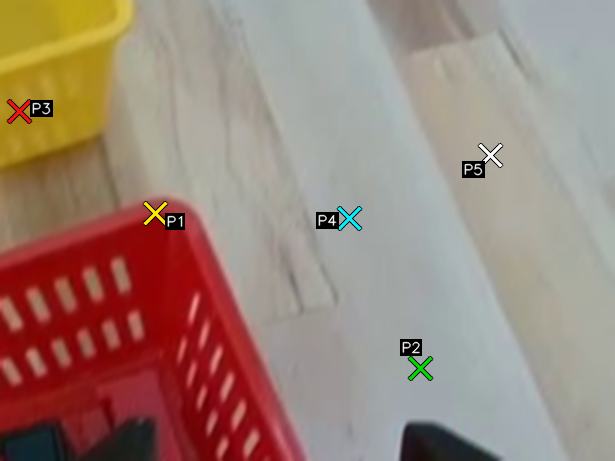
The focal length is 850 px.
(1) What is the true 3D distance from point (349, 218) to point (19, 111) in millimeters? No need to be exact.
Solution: Around 101 millimeters.
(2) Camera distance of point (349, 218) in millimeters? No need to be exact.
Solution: Around 261 millimeters.
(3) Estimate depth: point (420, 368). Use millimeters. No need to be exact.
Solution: Around 240 millimeters.
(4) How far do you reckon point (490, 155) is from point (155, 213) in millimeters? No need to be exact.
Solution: Around 126 millimeters.
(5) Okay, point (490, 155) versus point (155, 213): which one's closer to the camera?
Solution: Point (155, 213).
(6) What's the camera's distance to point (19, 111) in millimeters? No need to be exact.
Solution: Around 231 millimeters.
